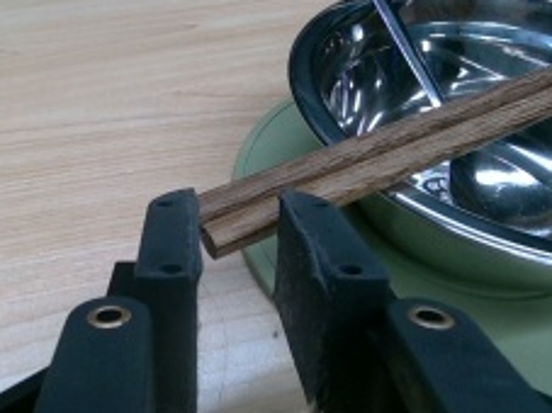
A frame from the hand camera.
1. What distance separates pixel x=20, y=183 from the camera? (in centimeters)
18.5 cm.
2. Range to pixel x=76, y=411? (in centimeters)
5.1 cm.
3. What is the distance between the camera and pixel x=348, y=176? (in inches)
4.6 in.
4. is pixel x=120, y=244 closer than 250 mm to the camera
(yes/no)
Yes.
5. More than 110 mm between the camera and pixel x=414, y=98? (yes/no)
Yes.
